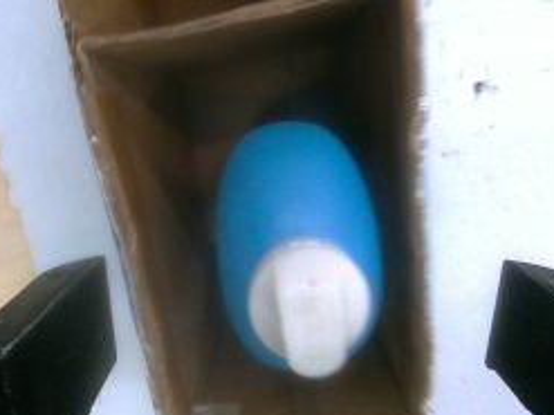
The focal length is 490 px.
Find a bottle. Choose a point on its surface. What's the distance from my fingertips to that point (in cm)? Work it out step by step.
Where the fingertips would meet: at (295, 301), depth: about 11.4 cm
Bottle: at (299, 252), depth: about 13.0 cm
Forward = object depth - fingertip depth = 13.0 - 11.4 = 1.6 cm
Right of the fingertips: about 0.3 cm
Down from the fingertips: about -1.2 cm
Distance = sqrt(forward^2 + right^2 + down^2) = sqrt(1.6^2 + 0.3^2 + (-1.2)^2) = 2.0 cm
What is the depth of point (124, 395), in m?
0.370
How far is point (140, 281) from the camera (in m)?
0.166
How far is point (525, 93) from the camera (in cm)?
29.2
